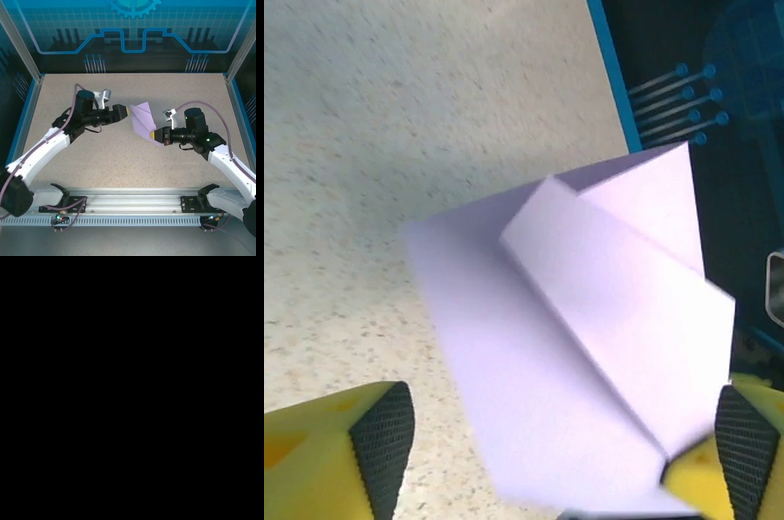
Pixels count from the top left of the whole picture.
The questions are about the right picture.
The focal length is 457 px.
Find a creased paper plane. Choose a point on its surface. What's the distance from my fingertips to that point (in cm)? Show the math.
Where the fingertips would meet: pixel (563, 405), depth ~ 9.3 cm
Creased paper plane: pixel (581, 333), depth ~ 14.1 cm
Ahead = object depth - fingertip depth = 14.1 - 9.3 = 4.8 cm
Right of the fingertips ~ 0.6 cm
Down from the fingertips ~ -0.5 cm
Total distance = sqrt(ahead**2 + right**2 + down**2) = sqrt(4.8**2 + 0.6**2 + (-0.5)**2) = 4.9 cm
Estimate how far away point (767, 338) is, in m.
0.25
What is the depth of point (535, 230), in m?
0.13
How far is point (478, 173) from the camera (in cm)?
43.9
